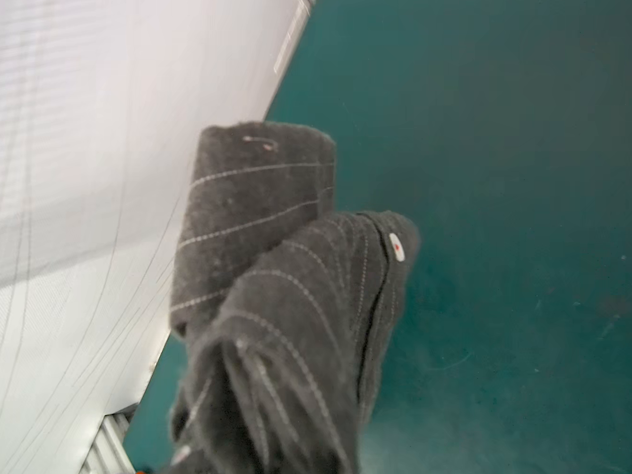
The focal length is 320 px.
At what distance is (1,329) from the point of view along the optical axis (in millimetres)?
313

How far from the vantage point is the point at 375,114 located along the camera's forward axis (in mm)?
395

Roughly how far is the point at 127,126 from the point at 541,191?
425 millimetres

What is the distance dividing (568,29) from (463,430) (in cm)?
35.2

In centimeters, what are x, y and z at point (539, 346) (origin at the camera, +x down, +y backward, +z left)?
(7.8, -27.8, -16.9)

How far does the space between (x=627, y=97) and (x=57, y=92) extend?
0.516m

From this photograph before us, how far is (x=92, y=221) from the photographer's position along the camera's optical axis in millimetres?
346

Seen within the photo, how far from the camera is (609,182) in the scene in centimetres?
28.4

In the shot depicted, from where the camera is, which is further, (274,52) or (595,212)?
(274,52)

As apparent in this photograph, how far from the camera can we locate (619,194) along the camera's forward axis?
0.280m

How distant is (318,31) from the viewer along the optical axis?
18.50 inches

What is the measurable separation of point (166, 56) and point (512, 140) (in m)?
0.382

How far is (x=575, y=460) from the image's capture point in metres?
0.255

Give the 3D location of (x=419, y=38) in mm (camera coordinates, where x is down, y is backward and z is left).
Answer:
(-226, -392, -122)

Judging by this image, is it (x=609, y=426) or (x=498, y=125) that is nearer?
(x=609, y=426)

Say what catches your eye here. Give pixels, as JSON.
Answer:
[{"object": "dark charcoal pinstriped shirt", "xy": [280, 313]}]

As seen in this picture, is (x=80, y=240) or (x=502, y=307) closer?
(x=502, y=307)

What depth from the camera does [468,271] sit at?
0.310 meters
